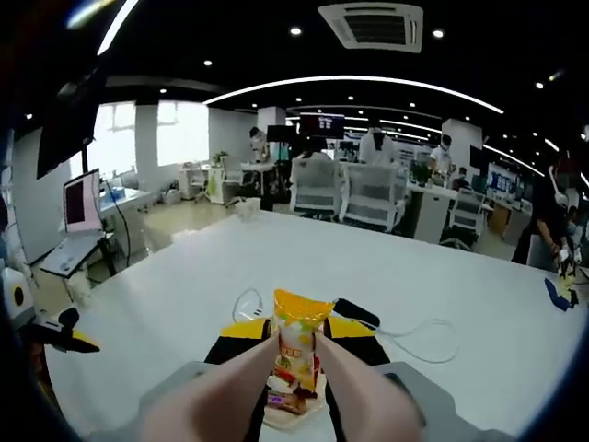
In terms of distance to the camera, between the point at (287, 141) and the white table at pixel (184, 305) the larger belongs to the point at (287, 141).
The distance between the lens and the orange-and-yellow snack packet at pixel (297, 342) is ten centimetres.
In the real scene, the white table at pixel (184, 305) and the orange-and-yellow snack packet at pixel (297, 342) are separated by forty centimetres, point to point.
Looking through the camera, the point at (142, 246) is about one hundred ninety-three centimetres away.
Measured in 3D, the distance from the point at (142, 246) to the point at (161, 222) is one hundred one centimetres.
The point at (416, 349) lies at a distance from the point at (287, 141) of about three hundred eighty-nine centimetres.
